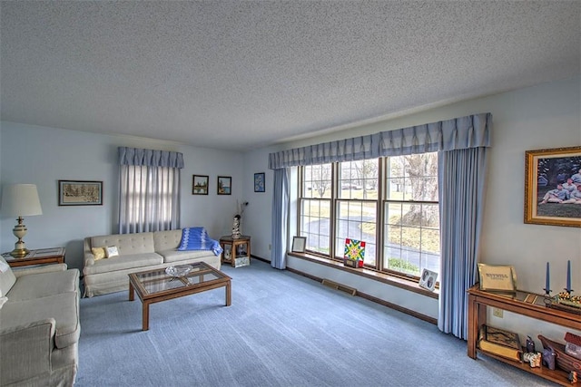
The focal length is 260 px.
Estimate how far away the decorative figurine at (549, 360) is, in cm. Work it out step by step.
Endpoints: (548, 347), (550, 369)
True size ≈ 16.9 cm
Apparent size = √((550 - 548)² + (369 - 347)²) = 22 px
Depth = focal length · true size / apparent size = 260 · 16.9 / 22 = 199.7 cm
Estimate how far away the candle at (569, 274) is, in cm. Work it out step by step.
Endpoints: (569, 260), (568, 292)
True size ≈ 24.5 cm
Apparent size = √((569 - 568)² + (292 - 260)²) = 32 px
Depth = focal length · true size / apparent size = 260 · 24.5 / 32 = 199.1 cm
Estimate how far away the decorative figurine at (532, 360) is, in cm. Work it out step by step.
Endpoints: (523, 359), (541, 359)
True size ≈ 14.4 cm
Apparent size = 541 - 523 = 18 px
Depth = focal length · true size / apparent size = 260 · 14.4 / 18 = 208.0 cm
